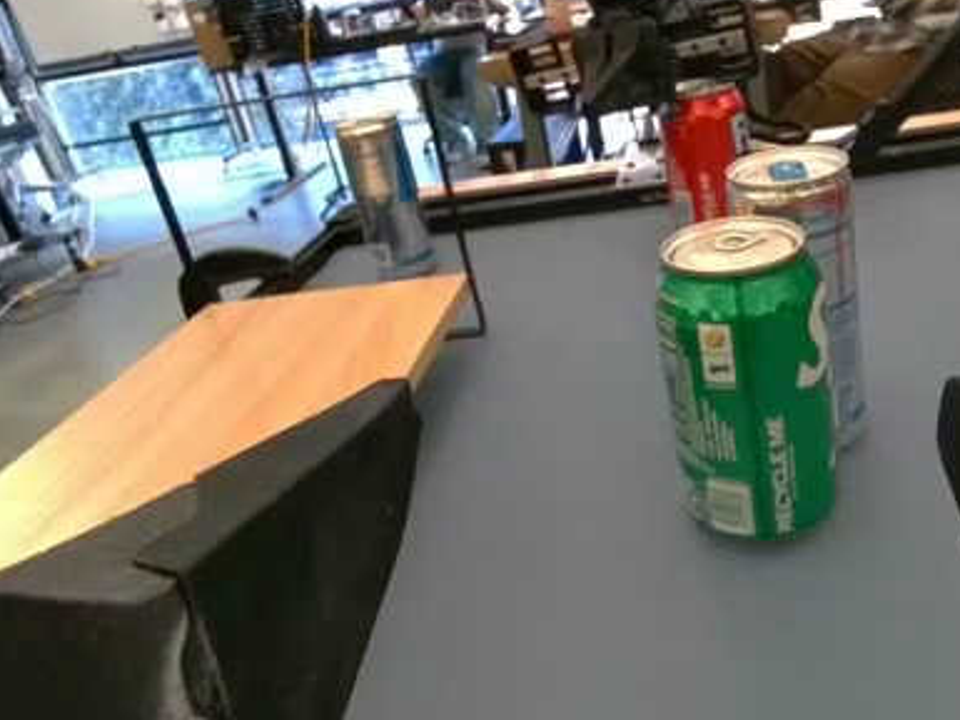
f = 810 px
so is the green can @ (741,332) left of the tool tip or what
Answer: No
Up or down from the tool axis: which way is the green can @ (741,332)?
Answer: Down
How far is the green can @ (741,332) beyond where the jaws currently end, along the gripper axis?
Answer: 6.6 in
